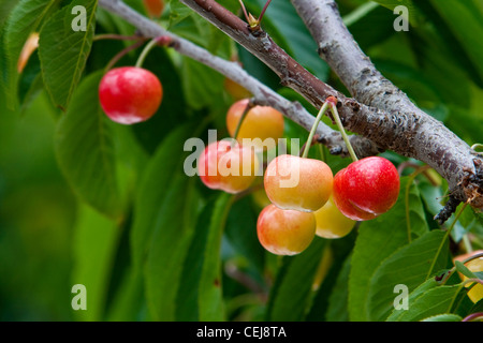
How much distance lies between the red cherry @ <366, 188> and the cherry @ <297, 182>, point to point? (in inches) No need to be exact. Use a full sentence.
The red cherry @ <366, 188> and the cherry @ <297, 182> are 1 inch apart.

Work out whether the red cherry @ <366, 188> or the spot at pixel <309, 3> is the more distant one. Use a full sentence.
As for the red cherry @ <366, 188> and the spot at pixel <309, 3>, the farther away is the spot at pixel <309, 3>.

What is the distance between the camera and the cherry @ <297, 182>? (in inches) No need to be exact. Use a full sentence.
The picture puts the cherry @ <297, 182> at a depth of 12 inches.

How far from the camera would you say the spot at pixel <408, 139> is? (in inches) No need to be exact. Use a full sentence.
From where the picture was taken, the spot at pixel <408, 139> is about 12 inches away.

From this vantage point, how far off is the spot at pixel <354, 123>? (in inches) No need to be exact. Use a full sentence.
The camera depth at the spot at pixel <354, 123> is 12 inches.

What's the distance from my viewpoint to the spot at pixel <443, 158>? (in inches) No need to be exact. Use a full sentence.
The picture puts the spot at pixel <443, 158> at a depth of 11 inches.

